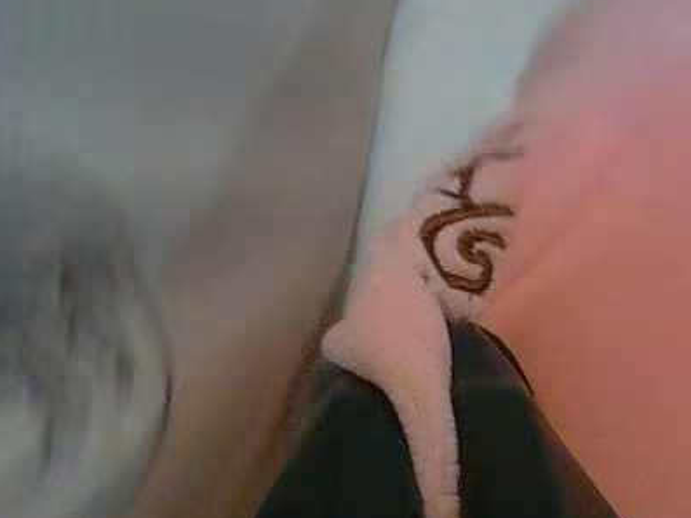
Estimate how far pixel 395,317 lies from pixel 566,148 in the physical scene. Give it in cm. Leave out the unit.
5.1

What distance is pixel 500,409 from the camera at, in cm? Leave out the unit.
6.9

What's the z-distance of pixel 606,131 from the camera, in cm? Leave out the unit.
11.5

